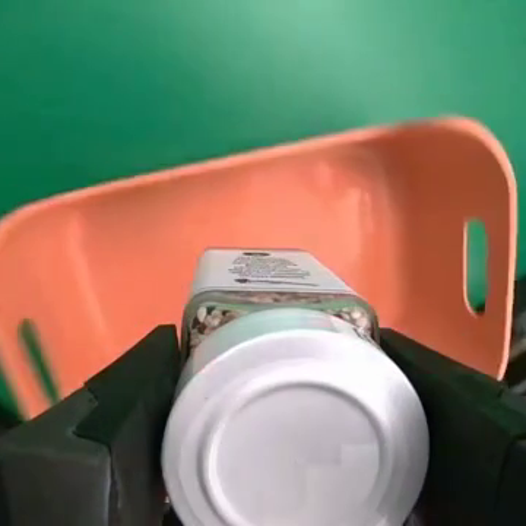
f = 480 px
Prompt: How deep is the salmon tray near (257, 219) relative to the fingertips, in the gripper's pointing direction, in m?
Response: roughly 0.147 m

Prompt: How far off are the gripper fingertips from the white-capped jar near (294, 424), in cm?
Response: roughly 3.6 cm

